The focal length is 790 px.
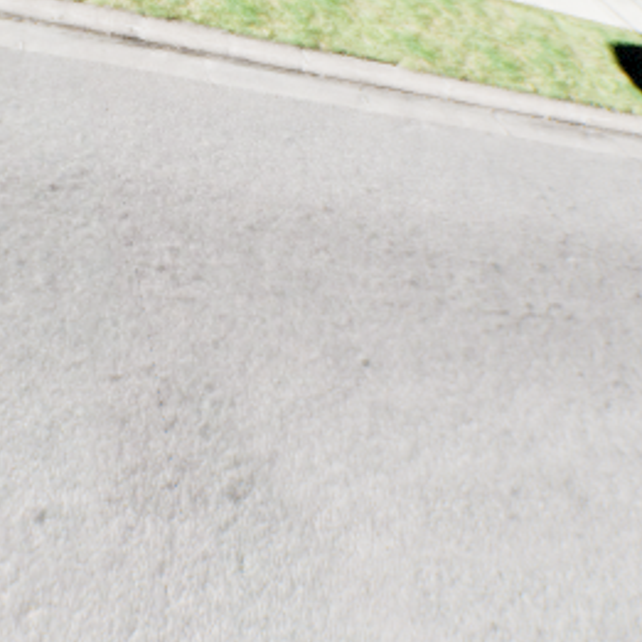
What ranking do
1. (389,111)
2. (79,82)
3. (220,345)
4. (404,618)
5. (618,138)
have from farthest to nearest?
(618,138), (389,111), (79,82), (220,345), (404,618)

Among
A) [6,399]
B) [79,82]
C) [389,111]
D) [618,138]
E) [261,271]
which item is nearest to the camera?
[6,399]

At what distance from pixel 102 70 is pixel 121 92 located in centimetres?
24

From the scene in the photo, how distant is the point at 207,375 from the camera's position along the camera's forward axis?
3725 mm

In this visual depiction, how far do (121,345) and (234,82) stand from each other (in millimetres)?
2584

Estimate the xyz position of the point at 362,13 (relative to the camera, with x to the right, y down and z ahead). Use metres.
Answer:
(0.37, -2.74, 6.80)

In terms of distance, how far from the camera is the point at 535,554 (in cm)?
402

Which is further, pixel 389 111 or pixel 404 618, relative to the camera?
pixel 389 111

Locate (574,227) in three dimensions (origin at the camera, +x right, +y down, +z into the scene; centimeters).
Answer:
(180, -74, 615)

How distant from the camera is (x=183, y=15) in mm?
5452

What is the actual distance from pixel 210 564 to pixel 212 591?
96 millimetres

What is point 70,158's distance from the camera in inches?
164

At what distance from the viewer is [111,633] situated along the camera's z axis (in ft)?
9.44

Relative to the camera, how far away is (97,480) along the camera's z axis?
10.4 ft

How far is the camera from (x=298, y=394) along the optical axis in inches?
154

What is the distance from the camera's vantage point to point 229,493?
3425 millimetres

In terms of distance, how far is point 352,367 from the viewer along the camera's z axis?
4199 millimetres

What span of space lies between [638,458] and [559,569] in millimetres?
1041

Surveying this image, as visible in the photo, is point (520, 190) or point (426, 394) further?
point (520, 190)

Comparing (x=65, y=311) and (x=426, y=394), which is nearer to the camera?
(x=65, y=311)

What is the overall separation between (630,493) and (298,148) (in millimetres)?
2655

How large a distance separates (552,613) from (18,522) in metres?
2.29

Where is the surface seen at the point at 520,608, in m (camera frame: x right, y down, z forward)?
(0.78, 1.14, 3.80)
